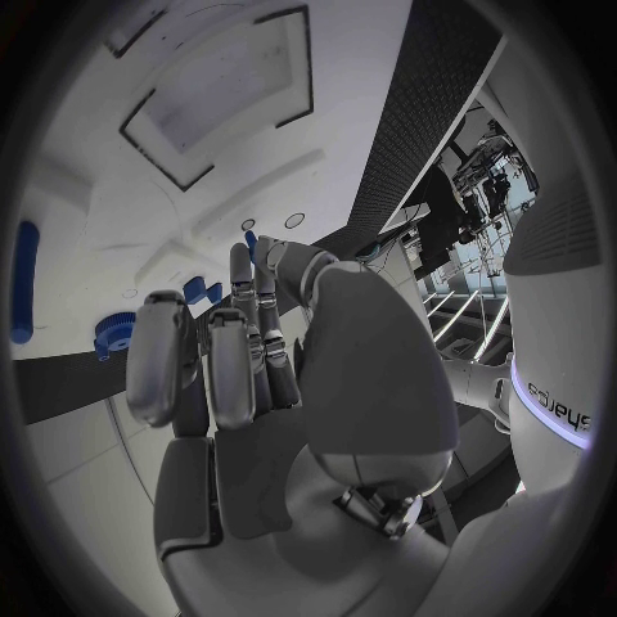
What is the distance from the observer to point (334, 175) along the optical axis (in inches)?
5.47

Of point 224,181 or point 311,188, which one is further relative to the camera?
point 311,188

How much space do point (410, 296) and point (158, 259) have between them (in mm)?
1532

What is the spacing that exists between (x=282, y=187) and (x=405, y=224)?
22.14 inches

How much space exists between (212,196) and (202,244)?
49mm

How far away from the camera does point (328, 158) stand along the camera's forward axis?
116mm

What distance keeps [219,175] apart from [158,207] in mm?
41

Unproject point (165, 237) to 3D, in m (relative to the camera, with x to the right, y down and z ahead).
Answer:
(-0.102, -0.042, 0.100)

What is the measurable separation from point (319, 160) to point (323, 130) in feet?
0.079

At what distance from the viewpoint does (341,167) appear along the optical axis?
13.3cm

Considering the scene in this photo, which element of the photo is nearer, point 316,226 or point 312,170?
point 312,170

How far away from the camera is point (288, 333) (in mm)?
1574

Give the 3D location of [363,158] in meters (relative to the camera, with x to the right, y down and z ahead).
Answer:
(0.055, -0.110, 0.132)

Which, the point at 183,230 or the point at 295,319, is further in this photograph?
the point at 295,319

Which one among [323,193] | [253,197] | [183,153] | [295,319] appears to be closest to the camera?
[183,153]

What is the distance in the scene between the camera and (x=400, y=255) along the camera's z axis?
1.279m

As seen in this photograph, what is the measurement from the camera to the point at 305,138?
9.0cm

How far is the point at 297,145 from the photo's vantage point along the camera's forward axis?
9.4cm

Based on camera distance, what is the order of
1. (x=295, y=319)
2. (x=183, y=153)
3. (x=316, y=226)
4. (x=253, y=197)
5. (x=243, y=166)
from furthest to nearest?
1. (x=295, y=319)
2. (x=316, y=226)
3. (x=253, y=197)
4. (x=243, y=166)
5. (x=183, y=153)

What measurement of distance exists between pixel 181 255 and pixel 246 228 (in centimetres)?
6.2

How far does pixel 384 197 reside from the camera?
9.58 inches

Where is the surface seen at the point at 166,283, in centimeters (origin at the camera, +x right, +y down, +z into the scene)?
(-14.0, -2.0, 14.6)

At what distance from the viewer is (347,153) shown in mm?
119
